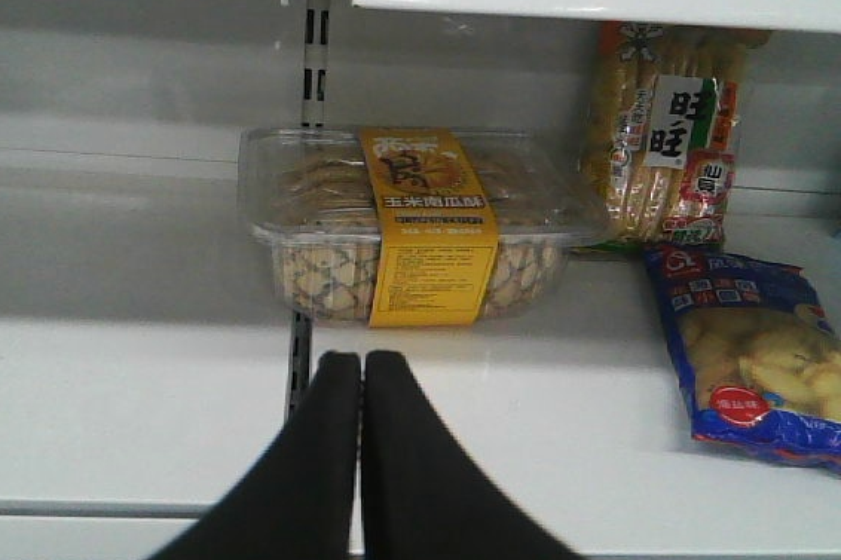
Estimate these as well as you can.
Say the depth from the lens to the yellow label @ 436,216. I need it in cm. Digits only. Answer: 45.2
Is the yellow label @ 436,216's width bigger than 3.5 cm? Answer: yes
